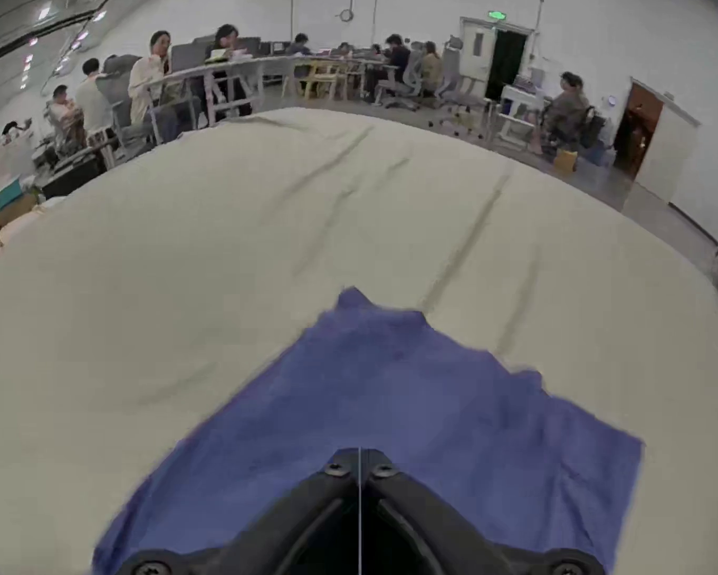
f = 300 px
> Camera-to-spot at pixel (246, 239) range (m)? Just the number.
0.405
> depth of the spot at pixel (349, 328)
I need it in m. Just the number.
0.290
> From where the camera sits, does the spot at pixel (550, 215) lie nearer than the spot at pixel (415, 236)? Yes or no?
no
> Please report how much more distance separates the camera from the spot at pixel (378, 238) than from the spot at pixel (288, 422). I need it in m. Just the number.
0.199
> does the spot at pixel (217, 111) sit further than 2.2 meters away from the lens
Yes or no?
no
